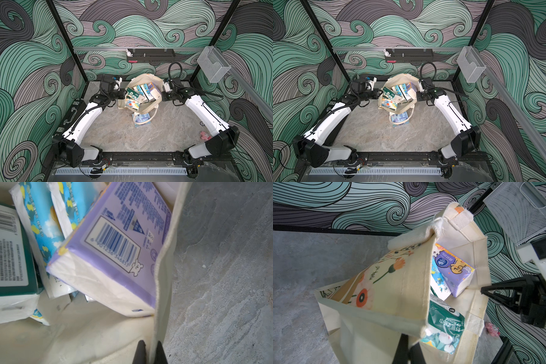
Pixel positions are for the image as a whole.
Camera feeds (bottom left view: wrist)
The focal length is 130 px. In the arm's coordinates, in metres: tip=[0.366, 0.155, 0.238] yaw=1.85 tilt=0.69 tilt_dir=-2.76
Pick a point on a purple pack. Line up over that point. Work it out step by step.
Purple pack: pixel (118, 248)
Going straight down, the gripper lands at: (155, 317)
Gap right in the image ≈ -0.024 m
Gap up in the image ≈ 0.069 m
Image right, in the arm's axes = (cos(yaw), sin(yaw)) = (cos(1.85), sin(1.85)) = (-0.276, 0.961)
Image up, in the arm's axes = (-sin(yaw), cos(yaw)) = (-0.961, -0.276)
Move = gap right * image right + gap up * image up = -0.024 * (-0.276, 0.961) + 0.069 * (-0.961, -0.276) = (-0.060, -0.042) m
Goal = tip + move = (0.366, 0.155) + (-0.060, -0.042) = (0.306, 0.113) m
Distance to move = sqrt((-0.060)^2 + (-0.042)^2) = 0.073 m
Lined up to begin with (within 0.02 m)? 0.073 >= 0.02, so no
